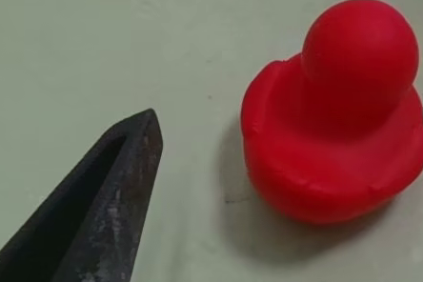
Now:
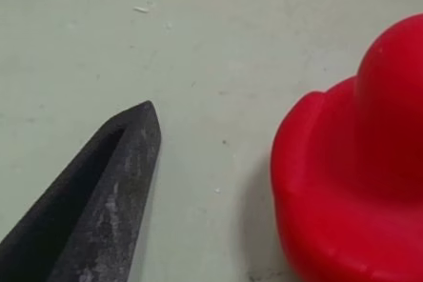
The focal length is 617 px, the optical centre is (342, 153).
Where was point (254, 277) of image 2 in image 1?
[230, 201]
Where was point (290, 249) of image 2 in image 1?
[254, 173]
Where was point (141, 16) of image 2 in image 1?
[142, 4]
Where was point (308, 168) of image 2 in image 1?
[269, 115]
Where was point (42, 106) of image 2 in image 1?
[65, 72]
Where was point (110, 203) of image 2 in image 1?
on the gripper
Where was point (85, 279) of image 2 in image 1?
on the gripper
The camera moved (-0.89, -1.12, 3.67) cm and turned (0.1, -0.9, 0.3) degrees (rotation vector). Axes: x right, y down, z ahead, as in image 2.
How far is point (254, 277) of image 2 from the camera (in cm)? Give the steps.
Same point in image 1: (230, 201)
Lens distortion: small
Without the rotation = (230, 201) rotated by (-0.1, 0.9, -0.3) degrees = (240, 203)
Shift in y = 203 - 277 = -74 px
Pixels from centre = 203 - 153 = 50 px
Depth = (focal length * move down - pixels from centre * move ahead) / shift = (617 * (-1.12) - 50 * 3.67) / (-74) = (-691.04 - 183.5) / (-74) = -874.54 / (-74) = 11.8 cm
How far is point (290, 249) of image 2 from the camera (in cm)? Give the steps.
Same point in image 1: (254, 173)
Lens distortion: small
Without the rotation = (254, 173) rotated by (-0.1, 0.9, -0.3) degrees = (264, 174)
Shift in y = 174 - 249 = -75 px
Pixels from centre = 174 - 153 = 21 px
Depth = (focal length * move down - pixels from centre * move ahead) / shift = (617 * (-1.12) - 21 * 3.67) / (-75) = (-691.04 - 77.07) / (-75) = -768.11 / (-75) = 10.2 cm
